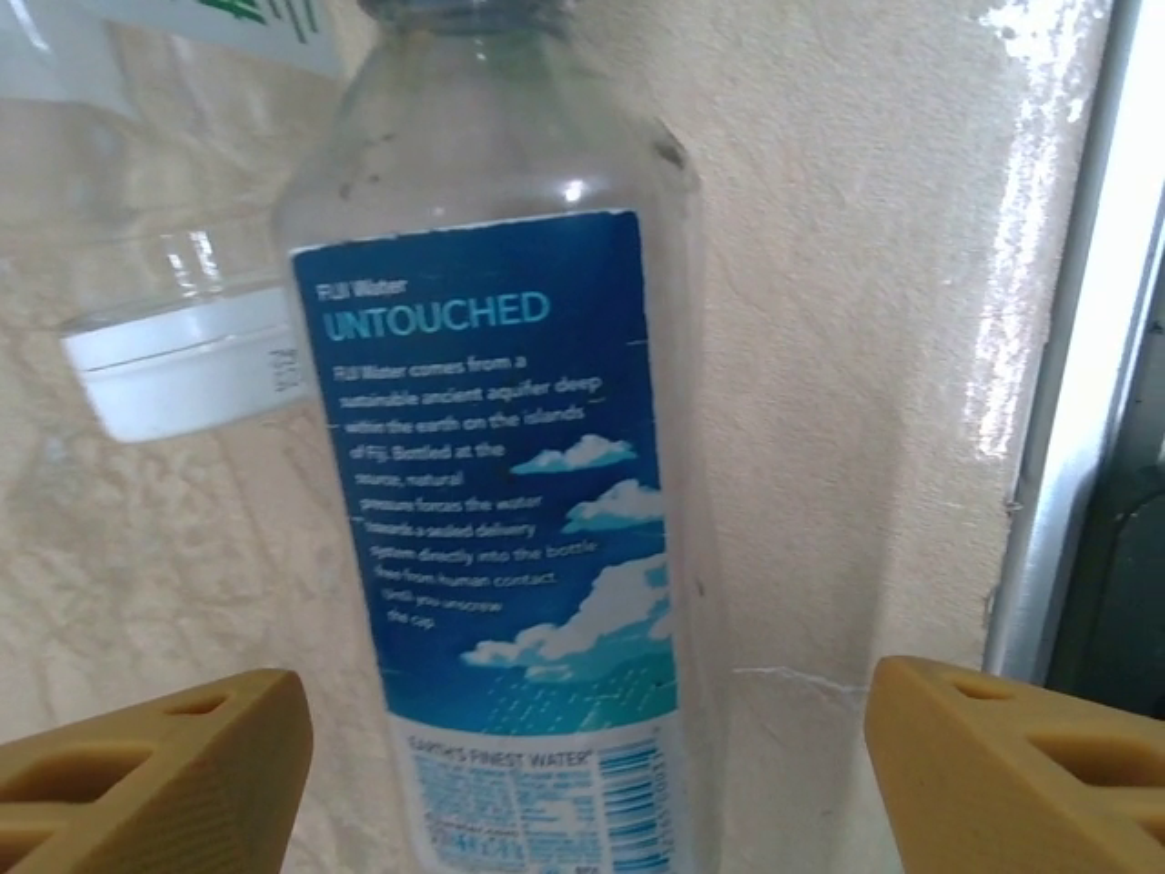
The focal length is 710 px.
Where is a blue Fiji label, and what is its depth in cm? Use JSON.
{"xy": [501, 474], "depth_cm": 7.8}
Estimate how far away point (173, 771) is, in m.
0.066
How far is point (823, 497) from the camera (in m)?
0.132
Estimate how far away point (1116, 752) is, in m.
0.070
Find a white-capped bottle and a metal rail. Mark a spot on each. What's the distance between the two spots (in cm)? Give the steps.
White-capped bottle: at (184, 365), depth ≈ 9.8 cm
Metal rail: at (1074, 365), depth ≈ 11.6 cm
Difference across the image ≈ 13.7 cm
Depth difference = 11.6 − 9.8 = 1.8 cm
Distance = √(difference across the image² + depth difference²) = √(13.7² + 1.8²) = 13.8 cm
